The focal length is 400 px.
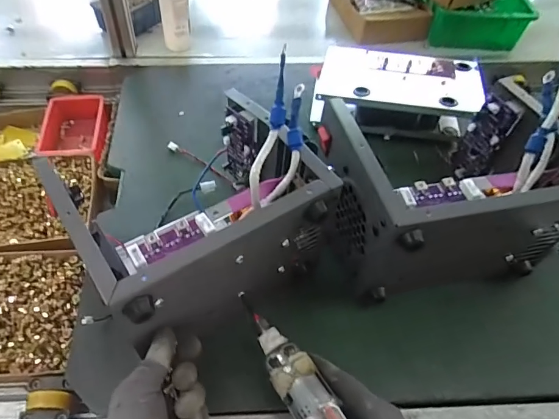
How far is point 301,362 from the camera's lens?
1.182 feet

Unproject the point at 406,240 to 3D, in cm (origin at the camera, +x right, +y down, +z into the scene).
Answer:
(11.0, 2.8, 36.8)

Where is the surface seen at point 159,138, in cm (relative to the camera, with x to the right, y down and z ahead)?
(-18.9, -11.0, 61.5)

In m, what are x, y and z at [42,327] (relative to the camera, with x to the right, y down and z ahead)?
(-0.283, 0.140, 0.446)

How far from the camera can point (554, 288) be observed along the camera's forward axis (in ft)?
1.629

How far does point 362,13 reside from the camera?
81.3 cm

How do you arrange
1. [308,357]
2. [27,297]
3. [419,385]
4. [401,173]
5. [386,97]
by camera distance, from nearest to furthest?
[308,357] → [419,385] → [27,297] → [386,97] → [401,173]

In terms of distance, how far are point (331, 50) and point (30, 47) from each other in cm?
56.4

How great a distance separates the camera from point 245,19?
141.7 cm

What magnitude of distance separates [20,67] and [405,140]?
2.285 ft

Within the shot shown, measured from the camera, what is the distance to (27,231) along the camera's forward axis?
536mm

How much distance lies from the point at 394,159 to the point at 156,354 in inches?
19.08

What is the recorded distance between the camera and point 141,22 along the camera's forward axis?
2.499 ft

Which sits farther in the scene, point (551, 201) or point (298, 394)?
point (551, 201)

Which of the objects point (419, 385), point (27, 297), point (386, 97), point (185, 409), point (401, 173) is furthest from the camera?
point (401, 173)

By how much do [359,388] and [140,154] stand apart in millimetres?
432

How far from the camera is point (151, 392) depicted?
32.1cm

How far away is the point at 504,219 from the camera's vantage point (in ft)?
1.556

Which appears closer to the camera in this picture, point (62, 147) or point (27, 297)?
point (27, 297)

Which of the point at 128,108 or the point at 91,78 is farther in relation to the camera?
the point at 91,78

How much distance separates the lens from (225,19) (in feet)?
4.611

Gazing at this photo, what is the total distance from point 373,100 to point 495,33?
1.177 feet

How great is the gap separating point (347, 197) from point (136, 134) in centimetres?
35.8
